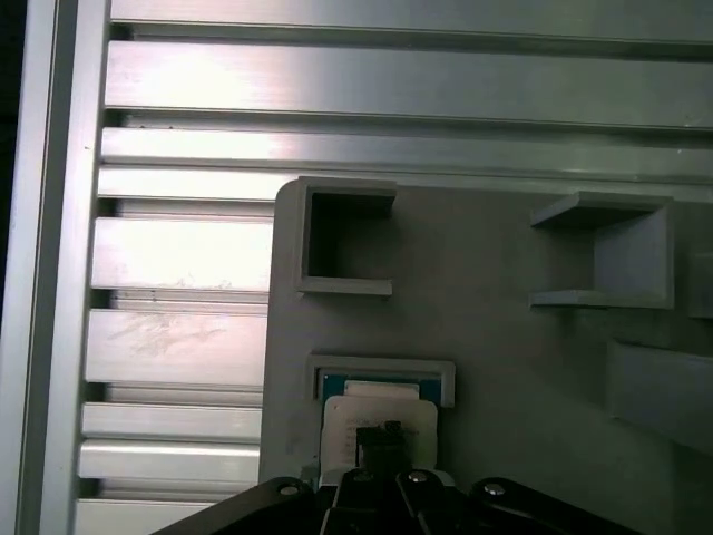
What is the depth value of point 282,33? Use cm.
19.9
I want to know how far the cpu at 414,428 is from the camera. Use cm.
16.4
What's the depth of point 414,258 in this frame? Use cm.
18.5
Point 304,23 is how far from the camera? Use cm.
19.8
